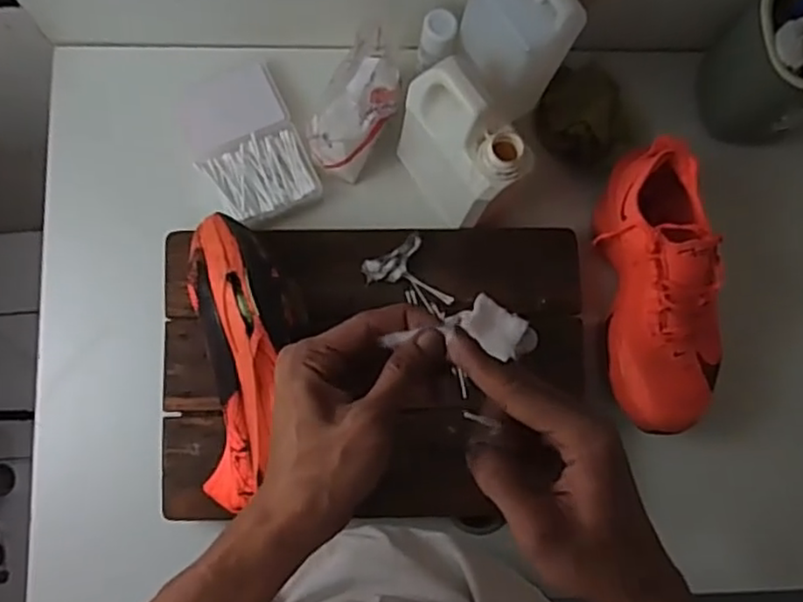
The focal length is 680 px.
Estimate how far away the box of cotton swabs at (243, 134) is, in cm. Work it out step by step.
Edges: (216, 76), (279, 216)
True size across the view ≈ 16.2 cm
Size in pixels = √((279 − 216)² + (216 − 76)²) = 154 px
Distance = focal length × true size / size in pixels = 680 × 16.2 / 154 = 71.5 cm
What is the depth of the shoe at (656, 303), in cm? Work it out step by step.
Edges: (647, 147), (679, 433)
True size across the view ≈ 28.6 cm
Size in pixels = √((679 − 647)² + (433 − 147)²) = 288 px
Distance = focal length × true size / size in pixels = 680 × 28.6 / 288 = 67.5 cm
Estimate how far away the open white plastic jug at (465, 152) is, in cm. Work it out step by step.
Edges: (409, 84), (496, 197)
True size across the view ≈ 13.6 cm
Size in pixels = √((496 − 409)² + (197 − 84)²) = 143 px
Distance = focal length × true size / size in pixels = 680 × 13.6 / 143 = 64.7 cm
